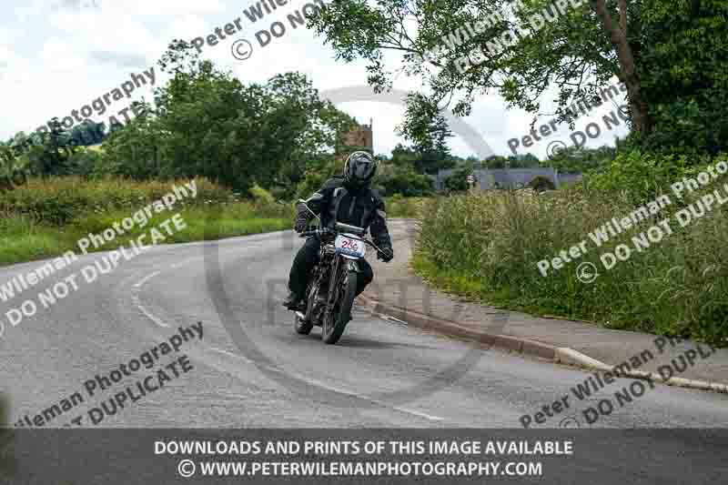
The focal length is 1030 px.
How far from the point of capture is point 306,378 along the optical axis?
968cm

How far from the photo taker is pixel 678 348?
37.8 feet

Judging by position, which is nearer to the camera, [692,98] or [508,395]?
[508,395]

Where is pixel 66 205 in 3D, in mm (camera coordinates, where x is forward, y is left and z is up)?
(36875, 10586, 1329)

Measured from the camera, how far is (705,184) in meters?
16.0

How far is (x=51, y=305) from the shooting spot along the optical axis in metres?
16.3

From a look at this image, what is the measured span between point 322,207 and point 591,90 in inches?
623

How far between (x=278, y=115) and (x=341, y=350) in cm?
6013

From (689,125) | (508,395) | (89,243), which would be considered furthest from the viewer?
(89,243)

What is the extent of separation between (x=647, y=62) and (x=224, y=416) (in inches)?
734

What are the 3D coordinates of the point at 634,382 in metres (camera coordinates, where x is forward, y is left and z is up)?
(9.87, -2.58, -1.34)

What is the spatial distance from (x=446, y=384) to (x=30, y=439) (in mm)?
3985

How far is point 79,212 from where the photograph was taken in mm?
37469

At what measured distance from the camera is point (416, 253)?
81.5 ft

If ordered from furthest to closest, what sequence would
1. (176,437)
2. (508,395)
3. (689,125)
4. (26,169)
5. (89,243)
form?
(26,169) > (89,243) > (689,125) > (508,395) > (176,437)

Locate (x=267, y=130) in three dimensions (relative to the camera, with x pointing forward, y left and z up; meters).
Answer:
(70.69, 6.56, 7.64)

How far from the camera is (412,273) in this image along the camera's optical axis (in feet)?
73.9

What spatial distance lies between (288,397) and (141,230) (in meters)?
32.4

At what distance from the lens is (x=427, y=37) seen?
2598 cm

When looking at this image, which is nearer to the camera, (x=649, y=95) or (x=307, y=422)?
(x=307, y=422)

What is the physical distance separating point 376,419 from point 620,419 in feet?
6.33

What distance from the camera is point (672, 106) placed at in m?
23.1

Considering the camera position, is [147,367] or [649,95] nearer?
[147,367]
